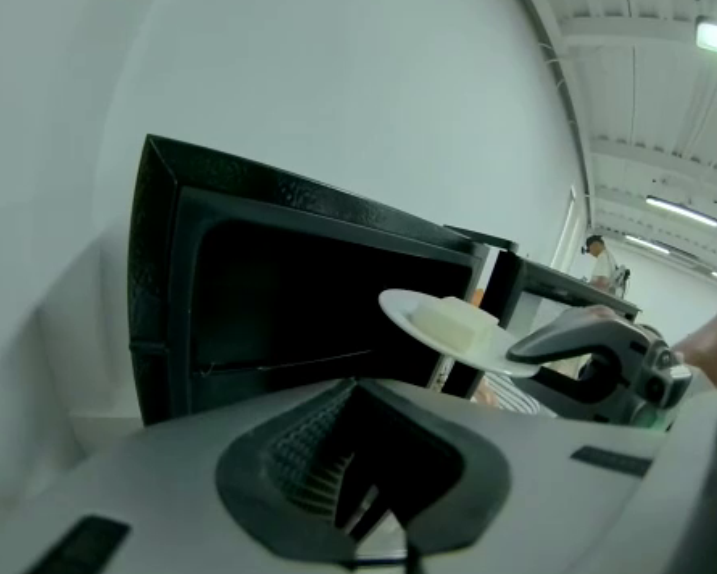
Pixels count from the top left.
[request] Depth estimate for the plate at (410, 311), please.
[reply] 20.2 cm.
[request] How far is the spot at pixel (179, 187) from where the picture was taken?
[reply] 9.2 cm.
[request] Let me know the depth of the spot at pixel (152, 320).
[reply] 10.6 cm.
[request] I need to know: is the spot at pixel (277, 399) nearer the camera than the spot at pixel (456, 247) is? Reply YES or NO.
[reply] YES.
